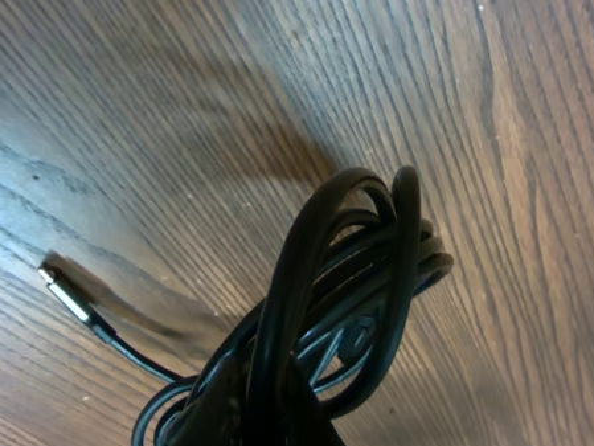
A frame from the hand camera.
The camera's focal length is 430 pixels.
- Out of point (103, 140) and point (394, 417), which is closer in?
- point (103, 140)
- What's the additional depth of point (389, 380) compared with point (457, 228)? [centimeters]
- about 4.3 cm
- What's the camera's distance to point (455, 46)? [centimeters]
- about 17.0 cm
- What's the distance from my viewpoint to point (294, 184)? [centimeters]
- about 18.1 cm
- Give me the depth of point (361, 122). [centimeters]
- about 17.6 cm
